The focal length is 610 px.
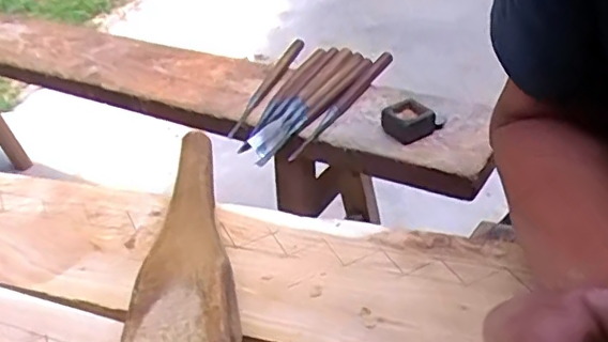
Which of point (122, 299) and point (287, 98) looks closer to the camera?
point (122, 299)

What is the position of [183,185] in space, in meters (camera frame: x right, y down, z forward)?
(-0.092, 0.011, 0.467)

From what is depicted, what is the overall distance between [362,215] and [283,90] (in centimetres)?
26.9

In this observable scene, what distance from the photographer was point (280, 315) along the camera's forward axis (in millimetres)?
398

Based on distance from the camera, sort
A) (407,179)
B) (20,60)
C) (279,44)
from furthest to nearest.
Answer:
1. (279,44)
2. (20,60)
3. (407,179)

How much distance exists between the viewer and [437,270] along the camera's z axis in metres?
0.414

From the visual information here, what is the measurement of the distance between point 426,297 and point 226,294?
0.133 meters

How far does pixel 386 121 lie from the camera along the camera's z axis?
2.371ft

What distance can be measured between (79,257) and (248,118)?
14.28 inches

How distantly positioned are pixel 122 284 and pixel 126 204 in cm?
8.7

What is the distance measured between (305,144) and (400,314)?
373mm

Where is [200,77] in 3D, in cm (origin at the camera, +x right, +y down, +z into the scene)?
(-15.9, -14.4, 93.9)

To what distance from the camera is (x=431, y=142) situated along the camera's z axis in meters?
0.709

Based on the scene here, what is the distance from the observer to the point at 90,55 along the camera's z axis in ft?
3.371

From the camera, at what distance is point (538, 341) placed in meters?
0.131

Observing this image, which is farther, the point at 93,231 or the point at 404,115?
the point at 404,115

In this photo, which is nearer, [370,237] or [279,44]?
[370,237]

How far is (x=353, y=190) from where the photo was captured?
0.970 metres

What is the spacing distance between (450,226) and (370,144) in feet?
2.153

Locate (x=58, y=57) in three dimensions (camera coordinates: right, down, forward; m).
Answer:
(-0.419, -0.194, 1.043)

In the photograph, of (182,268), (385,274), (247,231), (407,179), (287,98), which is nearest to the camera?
(182,268)

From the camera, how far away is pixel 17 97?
2058 mm

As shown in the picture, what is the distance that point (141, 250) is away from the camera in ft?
1.536
